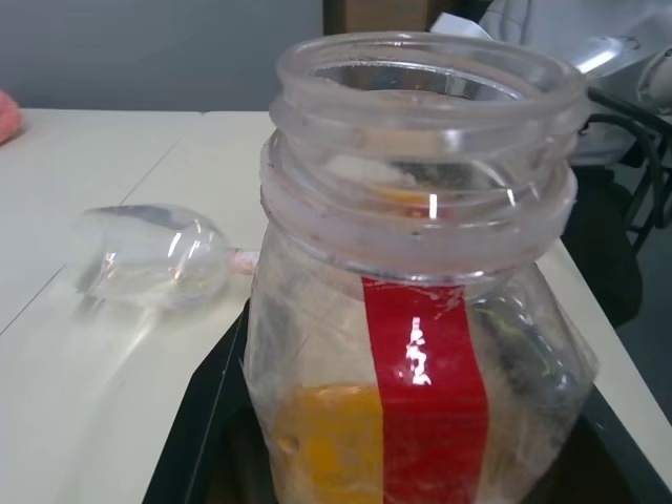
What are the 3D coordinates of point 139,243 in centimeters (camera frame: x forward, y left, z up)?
(28.3, 13.5, 0.6)

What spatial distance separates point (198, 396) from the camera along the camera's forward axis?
64 mm

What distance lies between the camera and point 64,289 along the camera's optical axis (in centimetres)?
30.9

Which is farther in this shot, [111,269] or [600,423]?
[111,269]

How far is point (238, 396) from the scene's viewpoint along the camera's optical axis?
62 millimetres

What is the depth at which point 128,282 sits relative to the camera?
288mm

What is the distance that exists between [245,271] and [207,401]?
0.237m

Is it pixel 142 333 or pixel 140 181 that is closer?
pixel 142 333

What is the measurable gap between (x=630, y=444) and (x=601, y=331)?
0.236 metres

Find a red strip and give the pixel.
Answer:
[424, 369]

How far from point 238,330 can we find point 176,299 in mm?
234

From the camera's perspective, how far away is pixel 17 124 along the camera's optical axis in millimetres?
570

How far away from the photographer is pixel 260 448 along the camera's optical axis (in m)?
0.064

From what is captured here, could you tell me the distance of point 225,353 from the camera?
7.0 cm

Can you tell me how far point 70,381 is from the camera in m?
0.245

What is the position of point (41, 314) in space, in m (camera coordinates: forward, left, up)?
(0.289, 0.208, -0.044)

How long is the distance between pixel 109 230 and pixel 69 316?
0.067 meters

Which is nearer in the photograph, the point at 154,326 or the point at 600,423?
the point at 600,423
